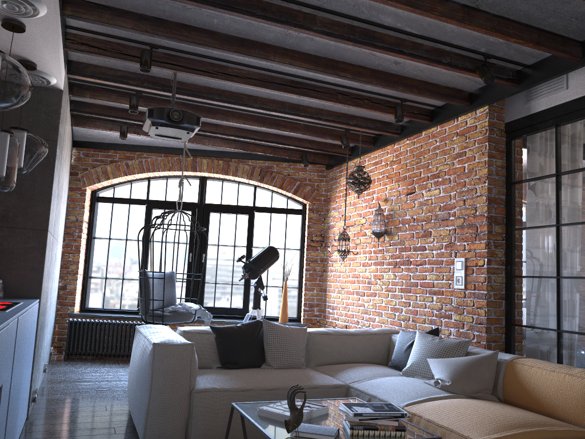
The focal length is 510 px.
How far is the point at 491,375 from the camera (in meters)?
3.27

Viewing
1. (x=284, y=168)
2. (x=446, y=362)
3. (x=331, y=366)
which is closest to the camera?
(x=446, y=362)

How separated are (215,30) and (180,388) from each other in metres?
2.35

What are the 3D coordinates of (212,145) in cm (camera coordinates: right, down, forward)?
(-95, -92, 604)

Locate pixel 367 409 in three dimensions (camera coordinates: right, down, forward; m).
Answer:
(0.34, 0.85, 2.31)

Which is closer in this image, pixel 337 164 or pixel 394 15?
pixel 394 15

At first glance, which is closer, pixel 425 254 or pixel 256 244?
pixel 425 254

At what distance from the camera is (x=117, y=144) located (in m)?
6.62

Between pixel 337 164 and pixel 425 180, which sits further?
pixel 337 164

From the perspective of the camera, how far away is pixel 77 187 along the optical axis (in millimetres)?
6548

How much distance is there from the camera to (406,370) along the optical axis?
3.75 metres

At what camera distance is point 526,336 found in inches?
151

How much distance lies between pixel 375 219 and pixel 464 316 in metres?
1.54

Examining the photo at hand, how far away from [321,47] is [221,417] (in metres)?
2.59

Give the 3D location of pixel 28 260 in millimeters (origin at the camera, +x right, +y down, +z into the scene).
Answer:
(-1911, 276, 3663)

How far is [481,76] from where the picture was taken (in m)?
3.53

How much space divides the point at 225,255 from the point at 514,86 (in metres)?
41.2

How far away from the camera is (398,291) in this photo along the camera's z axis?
5.07 metres

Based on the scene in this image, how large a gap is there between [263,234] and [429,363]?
41.2m

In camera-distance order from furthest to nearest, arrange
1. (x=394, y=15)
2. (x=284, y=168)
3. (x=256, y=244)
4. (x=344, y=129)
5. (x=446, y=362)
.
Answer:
(x=256, y=244) > (x=284, y=168) > (x=344, y=129) > (x=446, y=362) > (x=394, y=15)

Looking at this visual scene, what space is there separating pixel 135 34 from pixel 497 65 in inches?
103

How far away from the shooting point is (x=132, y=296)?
42306mm

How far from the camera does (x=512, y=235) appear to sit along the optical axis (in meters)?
4.04
